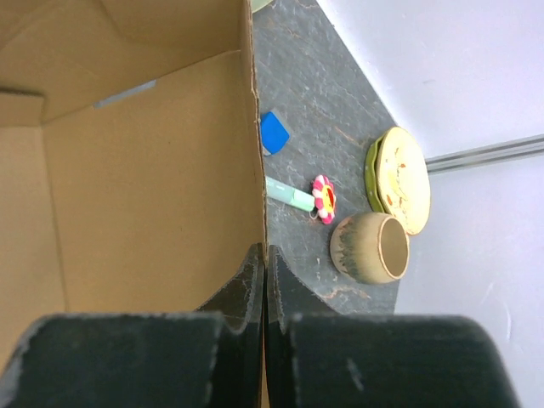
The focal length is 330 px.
Input: Is the point at (295, 261) located more distant from the camera compared to the point at (31, 111)?
Output: Yep
Input: Is the point at (116, 249) located more distant from the camera compared to the point at (427, 84)?
Output: Nope
Input: Is the point at (270, 42) located more distant from the camera compared to the point at (337, 91)?
Output: Nope
Input: Depth reading at the point at (535, 254)? No need to be exact.
Output: Its depth is about 0.54 m.
Input: If I drew a straight line from the point at (116, 249) to the point at (337, 91), how long would it be? No need to be exact.
Output: Looks like 0.47 m.
Input: How far apart, point to point, are the point at (295, 261) and the point at (427, 84)? No need to be exact.
Output: Roughly 0.45 m.
